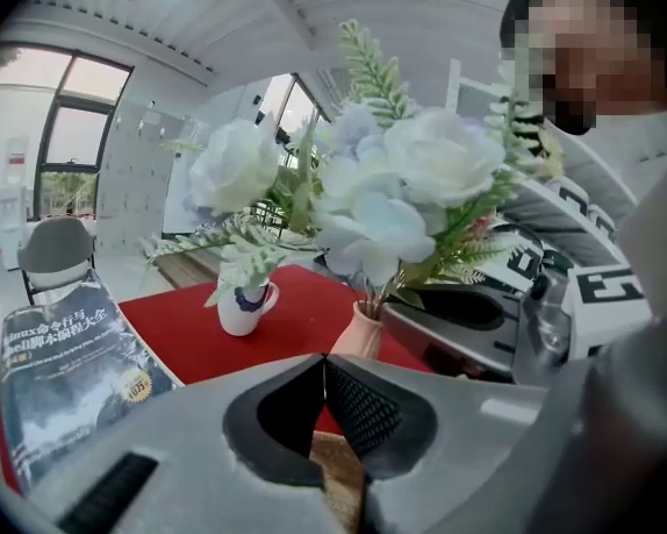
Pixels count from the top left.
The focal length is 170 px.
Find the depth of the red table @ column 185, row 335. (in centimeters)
It's about 20.4cm away.
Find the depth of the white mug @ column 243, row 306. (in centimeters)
It's about 22.9cm away.
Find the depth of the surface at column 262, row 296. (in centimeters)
It's about 24.7cm away.
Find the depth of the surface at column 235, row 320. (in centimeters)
It's about 23.5cm away.
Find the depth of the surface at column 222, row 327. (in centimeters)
It's about 25.3cm away.
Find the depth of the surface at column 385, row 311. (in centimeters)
It's about 13.5cm away.
